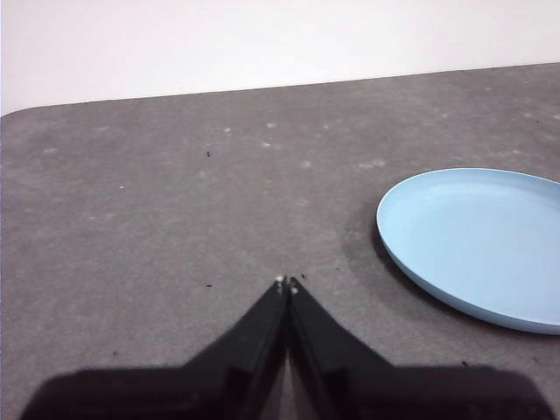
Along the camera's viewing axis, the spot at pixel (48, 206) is 40.8 cm out.
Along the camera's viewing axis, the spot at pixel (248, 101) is 69.0 cm out.
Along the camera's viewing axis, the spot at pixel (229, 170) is 46.8 cm out.
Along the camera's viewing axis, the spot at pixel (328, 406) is 6.8 cm out.
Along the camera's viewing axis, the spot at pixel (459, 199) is 38.3 cm out.
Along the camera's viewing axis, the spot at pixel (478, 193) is 38.8 cm out.
